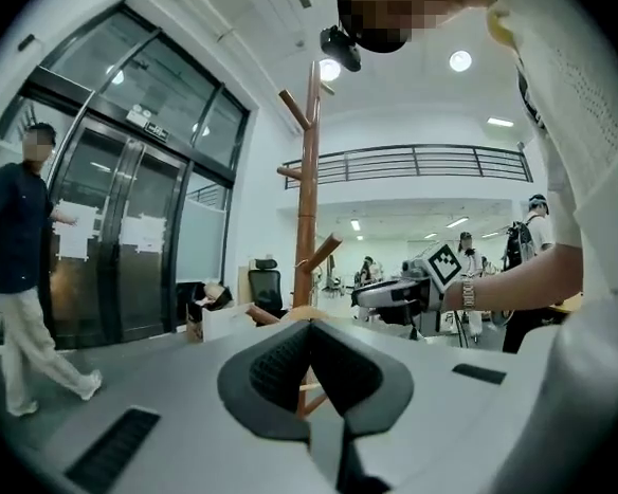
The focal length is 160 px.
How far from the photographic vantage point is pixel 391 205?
3.143m

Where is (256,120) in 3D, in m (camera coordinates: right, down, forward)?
(-1.206, -2.914, 2.982)

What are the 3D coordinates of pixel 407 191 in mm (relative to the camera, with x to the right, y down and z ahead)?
(2005, -1109, 2835)

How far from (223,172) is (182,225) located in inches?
50.44

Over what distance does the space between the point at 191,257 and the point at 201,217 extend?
0.700m

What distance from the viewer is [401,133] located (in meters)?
3.003

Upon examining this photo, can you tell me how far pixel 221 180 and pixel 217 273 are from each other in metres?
1.780

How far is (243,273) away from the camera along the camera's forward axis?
2.874m

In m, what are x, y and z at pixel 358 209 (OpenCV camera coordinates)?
(1.158, -0.871, 3.610)

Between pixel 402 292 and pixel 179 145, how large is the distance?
3082 mm

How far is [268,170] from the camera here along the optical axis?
3505 millimetres

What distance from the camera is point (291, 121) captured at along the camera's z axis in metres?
3.870

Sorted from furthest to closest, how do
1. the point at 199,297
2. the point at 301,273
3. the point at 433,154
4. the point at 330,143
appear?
the point at 330,143 → the point at 433,154 → the point at 199,297 → the point at 301,273

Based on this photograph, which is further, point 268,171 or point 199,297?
point 268,171

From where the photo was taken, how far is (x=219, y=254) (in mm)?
2769

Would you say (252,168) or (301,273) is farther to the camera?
(252,168)

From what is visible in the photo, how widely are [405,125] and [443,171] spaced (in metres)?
1.513

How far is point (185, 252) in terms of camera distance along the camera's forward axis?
2.142 m

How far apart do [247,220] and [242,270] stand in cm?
96.2

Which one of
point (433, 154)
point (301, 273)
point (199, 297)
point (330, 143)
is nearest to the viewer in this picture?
point (301, 273)

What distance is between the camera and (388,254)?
5286mm

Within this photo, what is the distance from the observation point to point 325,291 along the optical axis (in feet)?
19.526

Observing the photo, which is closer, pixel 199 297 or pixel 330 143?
pixel 199 297
